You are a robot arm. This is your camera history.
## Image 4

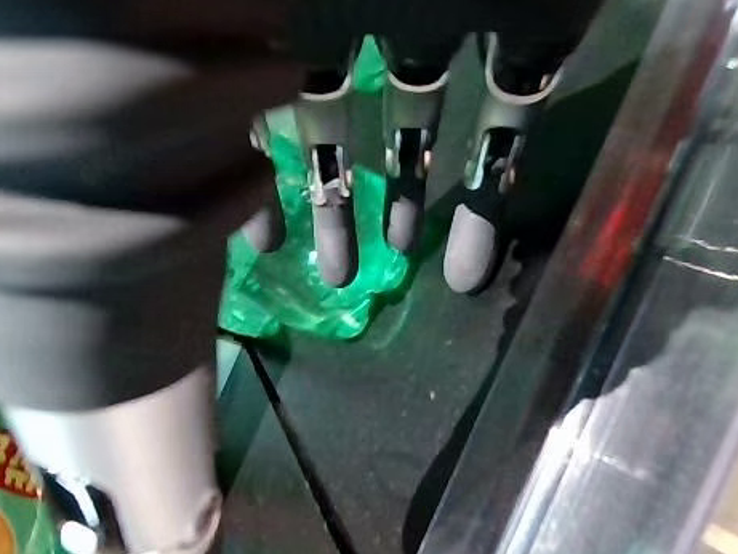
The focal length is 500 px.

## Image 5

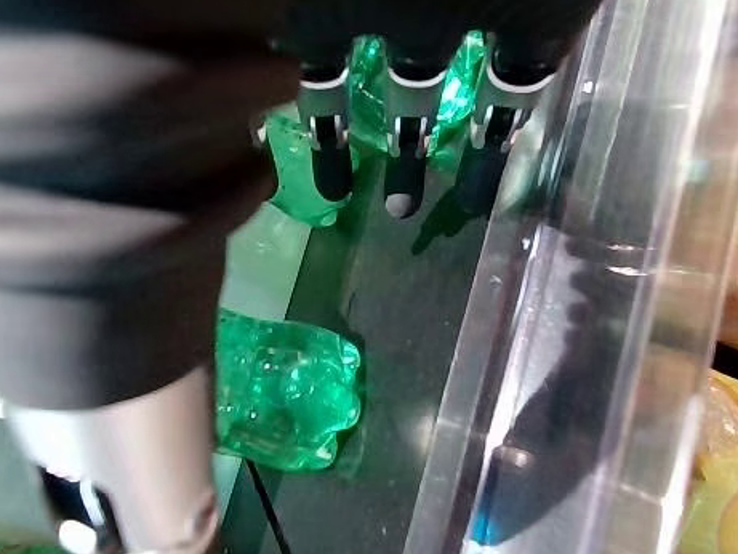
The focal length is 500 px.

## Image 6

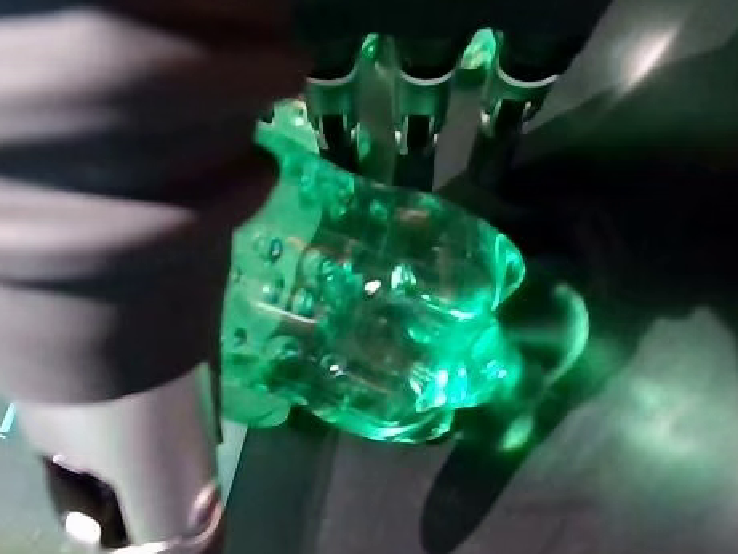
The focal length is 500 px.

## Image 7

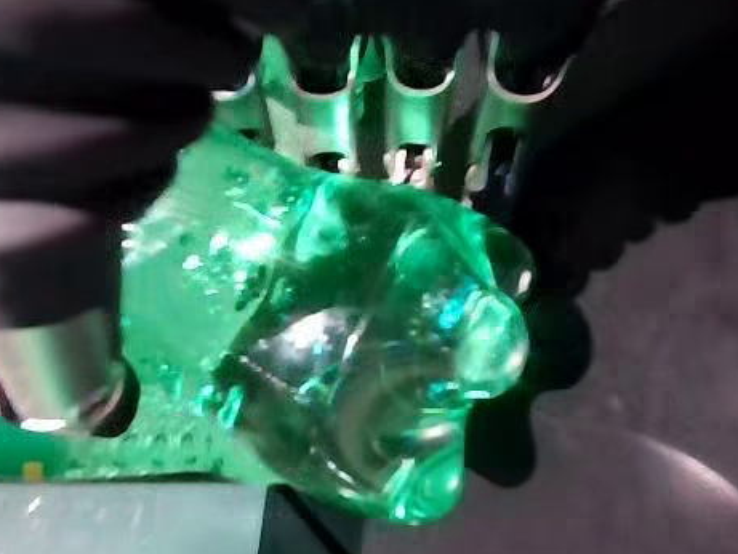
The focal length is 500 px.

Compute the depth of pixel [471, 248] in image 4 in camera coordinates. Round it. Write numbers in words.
Fifteen centimetres.
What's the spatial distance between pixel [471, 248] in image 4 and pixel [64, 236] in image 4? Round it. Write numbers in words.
Twelve centimetres.
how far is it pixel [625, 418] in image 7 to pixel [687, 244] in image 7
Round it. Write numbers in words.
Four centimetres.
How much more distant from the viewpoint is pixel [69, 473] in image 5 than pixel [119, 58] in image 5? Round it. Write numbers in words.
Two centimetres.
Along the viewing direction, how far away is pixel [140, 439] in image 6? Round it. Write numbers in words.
Seven centimetres.
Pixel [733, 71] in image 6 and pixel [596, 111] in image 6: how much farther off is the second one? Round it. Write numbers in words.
Two centimetres.
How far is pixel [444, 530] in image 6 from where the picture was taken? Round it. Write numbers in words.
Thirteen centimetres.
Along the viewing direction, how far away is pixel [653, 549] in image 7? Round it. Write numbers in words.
Eleven centimetres.
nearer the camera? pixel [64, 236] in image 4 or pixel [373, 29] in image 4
Pixel [64, 236] in image 4.
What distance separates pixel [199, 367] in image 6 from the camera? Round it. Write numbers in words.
Seven centimetres.
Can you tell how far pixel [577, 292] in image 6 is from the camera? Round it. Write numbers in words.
Thirteen centimetres.
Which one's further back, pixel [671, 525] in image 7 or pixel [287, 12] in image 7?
Pixel [671, 525] in image 7.
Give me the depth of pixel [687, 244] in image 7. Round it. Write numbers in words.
Twelve centimetres.
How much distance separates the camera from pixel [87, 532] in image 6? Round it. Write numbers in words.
Seven centimetres.
